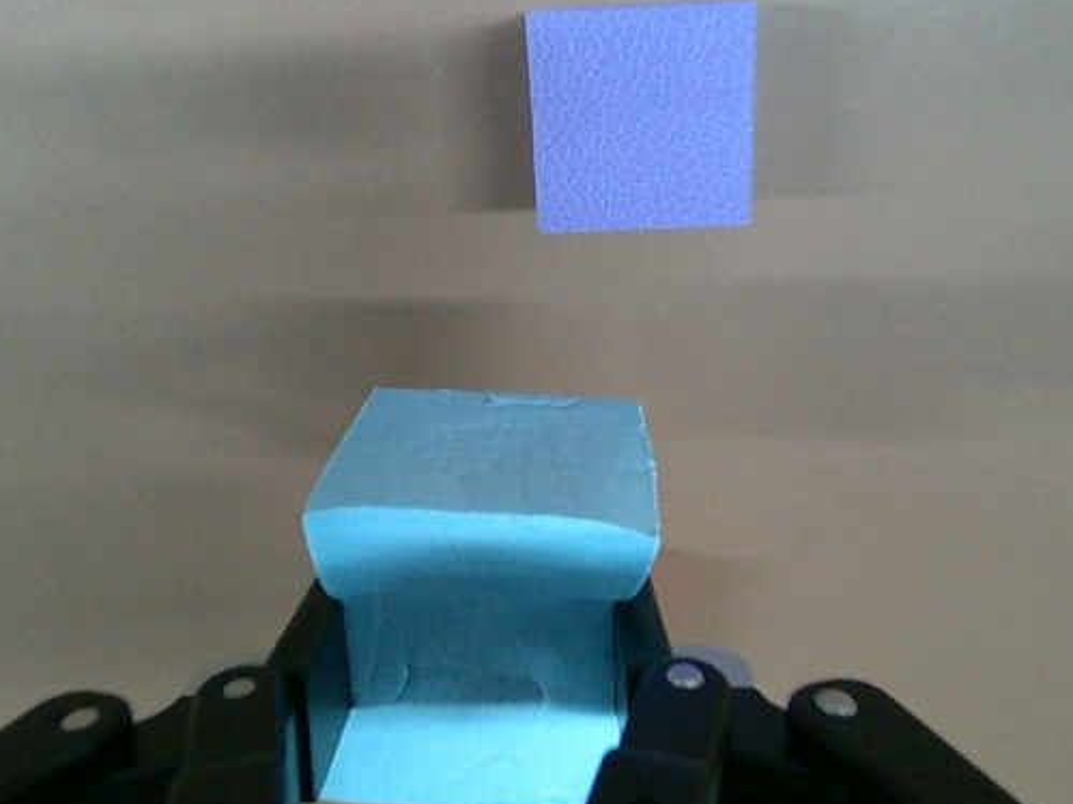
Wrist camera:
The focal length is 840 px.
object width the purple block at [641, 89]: 5.6 cm
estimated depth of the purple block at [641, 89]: 21.5 cm
